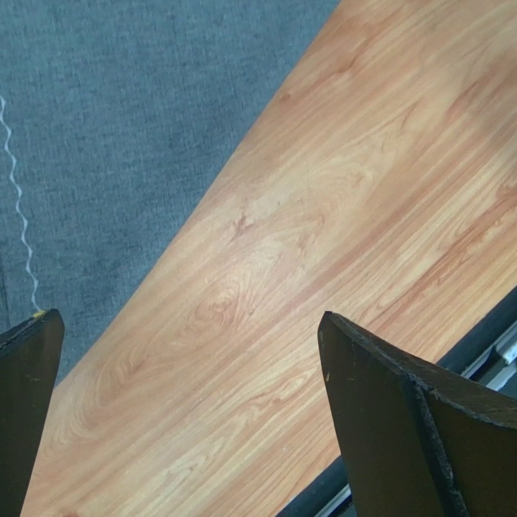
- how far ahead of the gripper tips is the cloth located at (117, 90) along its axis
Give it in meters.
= 0.243
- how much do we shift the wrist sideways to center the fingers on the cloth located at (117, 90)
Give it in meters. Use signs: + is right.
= -0.058
